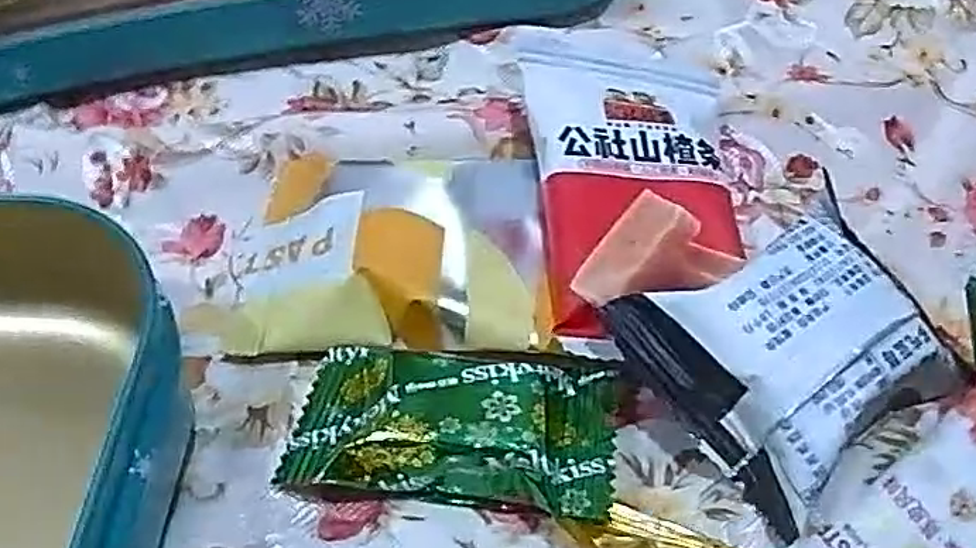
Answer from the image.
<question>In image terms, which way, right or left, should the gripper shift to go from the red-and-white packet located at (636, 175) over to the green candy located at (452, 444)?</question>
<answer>left</answer>
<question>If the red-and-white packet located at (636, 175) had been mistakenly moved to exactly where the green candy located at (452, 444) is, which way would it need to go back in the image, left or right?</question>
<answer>right</answer>
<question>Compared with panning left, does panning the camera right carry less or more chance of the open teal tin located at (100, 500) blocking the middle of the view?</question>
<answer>less</answer>
